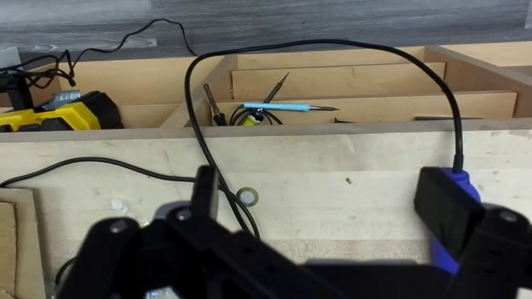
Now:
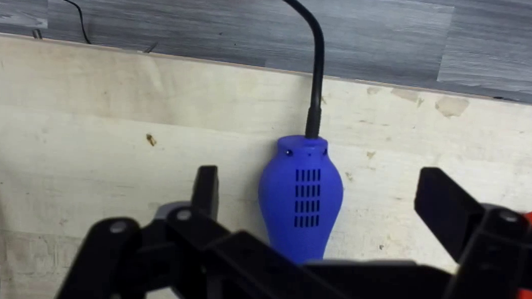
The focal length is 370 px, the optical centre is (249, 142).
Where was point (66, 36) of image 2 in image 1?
[173, 49]
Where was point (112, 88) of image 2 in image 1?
[324, 155]
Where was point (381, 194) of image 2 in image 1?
[504, 196]
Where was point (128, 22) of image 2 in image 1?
[222, 28]
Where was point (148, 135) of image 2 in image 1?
[347, 178]
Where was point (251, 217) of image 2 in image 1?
[415, 218]
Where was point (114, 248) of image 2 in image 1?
on the gripper
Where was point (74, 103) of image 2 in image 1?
[302, 166]
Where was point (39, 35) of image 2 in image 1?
[152, 53]
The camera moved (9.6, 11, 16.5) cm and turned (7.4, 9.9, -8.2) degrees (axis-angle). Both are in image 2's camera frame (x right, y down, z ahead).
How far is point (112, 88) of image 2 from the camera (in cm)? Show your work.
Same point in image 1: (324, 155)
Lens distortion: small
Without the rotation = (324, 155) rotated by (-7.4, -9.9, 8.2) degrees = (254, 209)
Shift in x = 254 - 112 = 142 px
Pixels from centre = 254 - 249 = 5 px
Depth = (focal length * move right - pixels from centre * move ahead) / shift = (370 * 9.6 - 5 * 16.5) / 142 = (3552 - 82.5) / 142 = 3469.5 / 142 = 24.4 cm
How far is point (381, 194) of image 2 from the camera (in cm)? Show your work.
Same point in image 1: (504, 196)
Lens distortion: small
Without the rotation = (504, 196) rotated by (-7.4, -9.9, 8.2) degrees = (413, 268)
Shift in y = 268 - 194 = 74 px
Pixels from centre = 268 - 142 = 126 px
Depth = (focal length * move down - pixels from centre * move ahead) / shift = (370 * 11 - 126 * 16.5) / 74 = (4070 - 2079) / 74 = 1991 / 74 = 26.9 cm
